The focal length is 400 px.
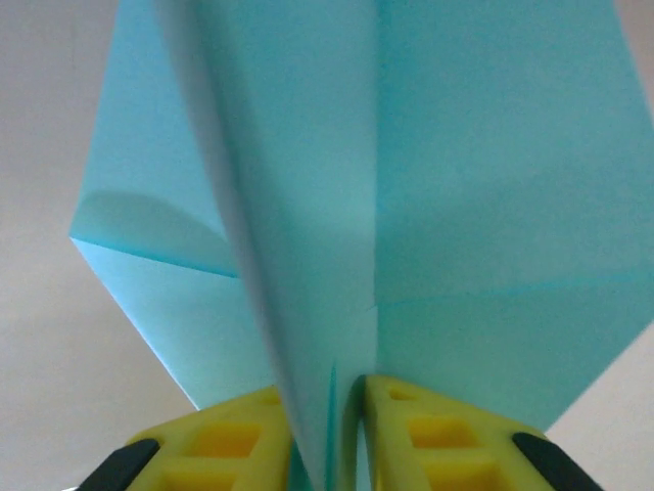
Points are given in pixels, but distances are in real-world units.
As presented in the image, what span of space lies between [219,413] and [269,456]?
1.7 centimetres

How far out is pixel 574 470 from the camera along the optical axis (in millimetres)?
55

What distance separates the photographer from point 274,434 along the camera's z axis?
0.065m

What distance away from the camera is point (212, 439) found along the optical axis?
7.0 cm

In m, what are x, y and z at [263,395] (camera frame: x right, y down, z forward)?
(-0.013, 0.030, 0.079)

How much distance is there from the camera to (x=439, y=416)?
0.230ft

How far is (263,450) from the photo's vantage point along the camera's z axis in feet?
0.198

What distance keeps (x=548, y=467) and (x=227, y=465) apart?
4.5 centimetres

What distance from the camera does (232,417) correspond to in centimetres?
7.1

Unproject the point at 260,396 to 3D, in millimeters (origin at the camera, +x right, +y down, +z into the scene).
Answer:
(-13, 30, 78)

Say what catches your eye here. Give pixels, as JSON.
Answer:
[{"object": "folded paper sheet", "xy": [430, 206]}]

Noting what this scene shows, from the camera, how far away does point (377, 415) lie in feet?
0.233

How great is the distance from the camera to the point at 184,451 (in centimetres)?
6.1

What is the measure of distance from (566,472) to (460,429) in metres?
0.018
